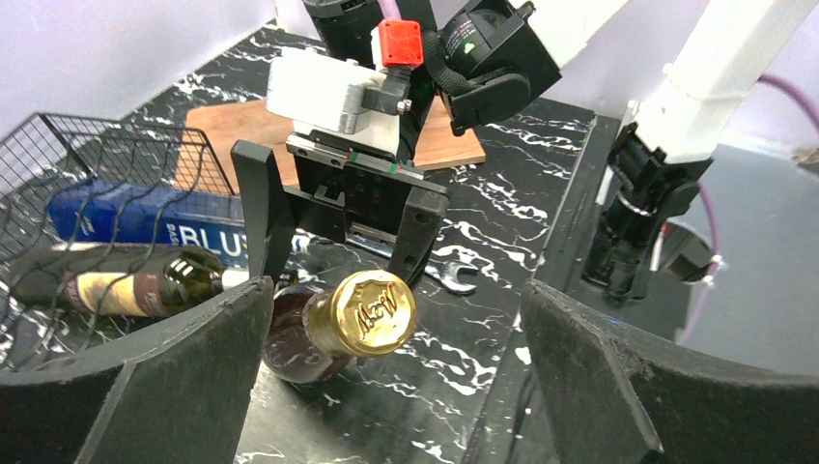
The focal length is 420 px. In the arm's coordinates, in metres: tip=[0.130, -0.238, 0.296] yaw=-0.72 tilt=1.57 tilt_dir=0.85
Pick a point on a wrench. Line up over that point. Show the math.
Wrench: at (441, 271)
Going straight down, the gripper lands at: (396, 461)
Error right in the image: about 0.051 m
Error up in the image: about 0.200 m
Image right, in the arm's axes = (cos(yaw), sin(yaw)) = (cos(-0.72), sin(-0.72)) = (0.752, -0.659)
Image up, in the arm's axes = (-sin(yaw), cos(yaw)) = (0.659, 0.752)
Move = error right * image right + error up * image up = 0.051 * (0.752, -0.659) + 0.200 * (0.659, 0.752) = (0.170, 0.117) m
Target = tip + move = (0.130, -0.238) + (0.170, 0.117) = (0.300, -0.121) m
Length of the move = sqrt(0.170^2 + 0.117^2) = 0.206 m
Lined up already (within 0.02 m)? 0.206 >= 0.02, so no
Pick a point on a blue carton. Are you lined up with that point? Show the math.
Blue carton: at (203, 217)
Going straight down, the gripper lands at: (396, 461)
Error right in the image: about -0.209 m
Error up in the image: about 0.217 m
Image right, in the arm's axes = (cos(yaw), sin(yaw)) = (cos(-0.72), sin(-0.72)) = (0.752, -0.659)
Image up, in the arm's axes = (-sin(yaw), cos(yaw)) = (0.659, 0.752)
Move = error right * image right + error up * image up = -0.209 * (0.752, -0.659) + 0.217 * (0.659, 0.752) = (-0.014, 0.301) m
Target = tip + move = (0.130, -0.238) + (-0.014, 0.301) = (0.116, 0.063) m
Length of the move = sqrt((-0.014)^2 + 0.301^2) = 0.301 m
Lined up (within 0.02 m)? 0.301 >= 0.02, so no
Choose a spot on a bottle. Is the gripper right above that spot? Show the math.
Bottle: at (175, 282)
Going straight down, the gripper lands at: (396, 461)
Error right in the image: about -0.214 m
Error up in the image: about 0.138 m
Image right, in the arm's axes = (cos(yaw), sin(yaw)) = (cos(-0.72), sin(-0.72)) = (0.752, -0.659)
Image up, in the arm's axes = (-sin(yaw), cos(yaw)) = (0.659, 0.752)
Move = error right * image right + error up * image up = -0.214 * (0.752, -0.659) + 0.138 * (0.659, 0.752) = (-0.070, 0.245) m
Target = tip + move = (0.130, -0.238) + (-0.070, 0.245) = (0.060, 0.007) m
Length of the move = sqrt((-0.070)^2 + 0.245^2) = 0.255 m
Lined up (within 0.02 m)? 0.255 >= 0.02, so no
